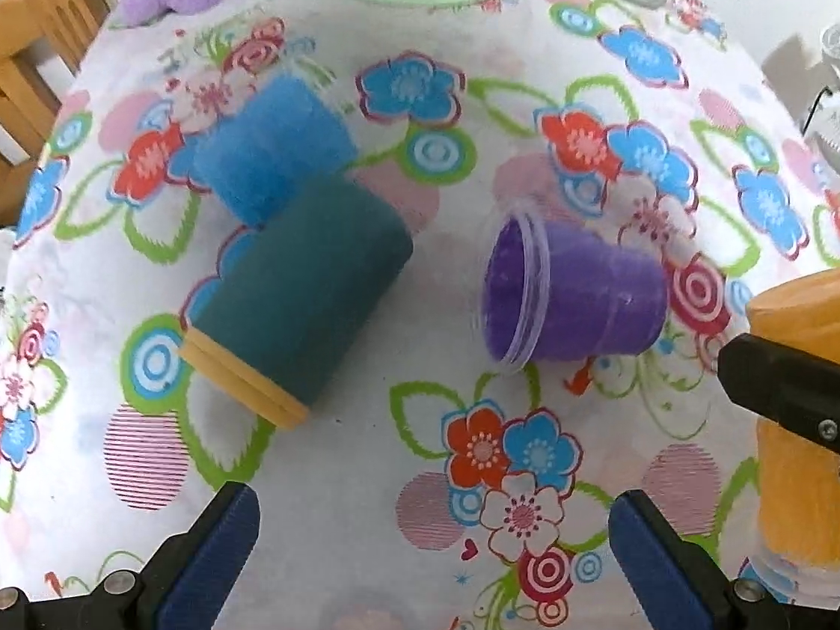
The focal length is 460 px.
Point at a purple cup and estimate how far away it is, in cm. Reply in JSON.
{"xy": [569, 302], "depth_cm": 17.4}
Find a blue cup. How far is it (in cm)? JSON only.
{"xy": [270, 153], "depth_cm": 20.1}
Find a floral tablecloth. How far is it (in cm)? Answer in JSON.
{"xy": [502, 624], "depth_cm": 19.8}
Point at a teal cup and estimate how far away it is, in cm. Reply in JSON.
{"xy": [307, 295], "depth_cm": 18.3}
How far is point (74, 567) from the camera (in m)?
0.19
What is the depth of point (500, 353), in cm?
22.6
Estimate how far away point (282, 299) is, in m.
0.18
